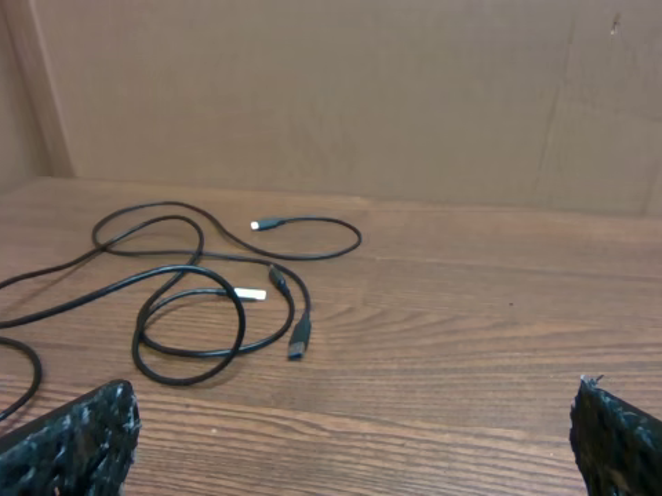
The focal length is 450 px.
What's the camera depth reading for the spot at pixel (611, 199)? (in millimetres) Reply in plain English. Around 568 millimeters.
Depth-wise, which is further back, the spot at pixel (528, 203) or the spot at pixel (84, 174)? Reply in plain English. The spot at pixel (84, 174), I'd say.
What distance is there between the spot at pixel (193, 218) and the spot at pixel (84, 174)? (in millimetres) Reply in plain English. My estimate is 249 millimeters.
